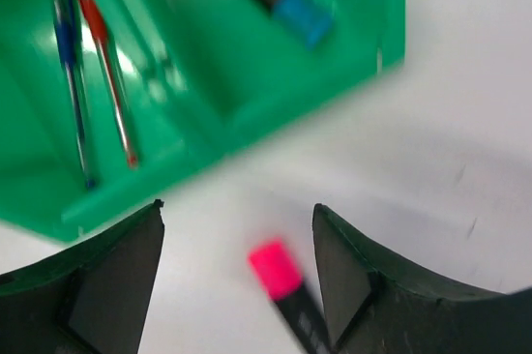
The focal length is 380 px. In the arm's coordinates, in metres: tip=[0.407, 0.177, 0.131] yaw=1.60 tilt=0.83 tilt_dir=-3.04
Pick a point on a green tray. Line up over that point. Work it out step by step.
Green tray: pixel (218, 75)
Going straight down, the gripper lands at: (256, 184)
Offset right in the picture ≈ -0.026 m
Offset up in the picture ≈ 0.073 m
Picture right, in the arm's axes = (cos(yaw), sin(yaw)) = (cos(1.60), sin(1.60)) = (-0.029, 1.000)
Picture up, in the arm's axes = (-sin(yaw), cos(yaw)) = (-1.000, -0.029)
Move = offset right × picture right + offset up × picture up = -0.026 × (-0.029, 1.000) + 0.073 × (-1.000, -0.029) = (-0.072, -0.028) m
New position = tip + move = (0.407, 0.177) + (-0.072, -0.028) = (0.335, 0.149) m
Distance to move = √((-0.072)² + (-0.028)²) = 0.077 m
Lined up before the move (within 0.02 m)? 0.077 ≥ 0.02, so no
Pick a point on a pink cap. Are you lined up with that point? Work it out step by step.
Pink cap: pixel (278, 273)
Going straight down, the gripper lands at: (256, 184)
Offset right in the picture ≈ 0.014 m
Offset up in the picture ≈ -0.057 m
Picture right, in the arm's axes = (cos(yaw), sin(yaw)) = (cos(1.60), sin(1.60)) = (-0.029, 1.000)
Picture up, in the arm's axes = (-sin(yaw), cos(yaw)) = (-1.000, -0.029)
Move = offset right × picture right + offset up × picture up = 0.014 × (-0.029, 1.000) + (-0.057) × (-1.000, -0.029) = (0.057, 0.016) m
New position = tip + move = (0.407, 0.177) + (0.057, 0.016) = (0.464, 0.193) m
Distance to move = √(0.057² + 0.016²) = 0.059 m
Lined up (within 0.02 m)? 0.059 ≥ 0.02, so no
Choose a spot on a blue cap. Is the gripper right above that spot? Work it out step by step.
Blue cap: pixel (295, 8)
Going straight down, the gripper lands at: (256, 184)
Offset right in the picture ≈ 0.024 m
Offset up in the picture ≈ 0.110 m
Picture right, in the arm's axes = (cos(yaw), sin(yaw)) = (cos(1.60), sin(1.60)) = (-0.029, 1.000)
Picture up, in the arm's axes = (-sin(yaw), cos(yaw)) = (-1.000, -0.029)
Move = offset right × picture right + offset up × picture up = 0.024 × (-0.029, 1.000) + 0.110 × (-1.000, -0.029) = (-0.111, 0.021) m
New position = tip + move = (0.407, 0.177) + (-0.111, 0.021) = (0.296, 0.198) m
Distance to move = √((-0.111)² + 0.021²) = 0.113 m
Lined up (within 0.02 m)? 0.113 ≥ 0.02, so no
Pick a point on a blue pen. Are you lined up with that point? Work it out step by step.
Blue pen: pixel (65, 22)
Going straight down, the gripper lands at: (256, 184)
Offset right in the picture ≈ -0.125 m
Offset up in the picture ≈ 0.107 m
Picture right, in the arm's axes = (cos(yaw), sin(yaw)) = (cos(1.60), sin(1.60)) = (-0.029, 1.000)
Picture up, in the arm's axes = (-sin(yaw), cos(yaw)) = (-1.000, -0.029)
Move = offset right × picture right + offset up × picture up = -0.125 × (-0.029, 1.000) + 0.107 × (-1.000, -0.029) = (-0.103, -0.128) m
New position = tip + move = (0.407, 0.177) + (-0.103, -0.128) = (0.304, 0.049) m
Distance to move = √((-0.103)² + (-0.128)²) = 0.164 m
Lined up (within 0.02 m)? 0.164 ≥ 0.02, so no
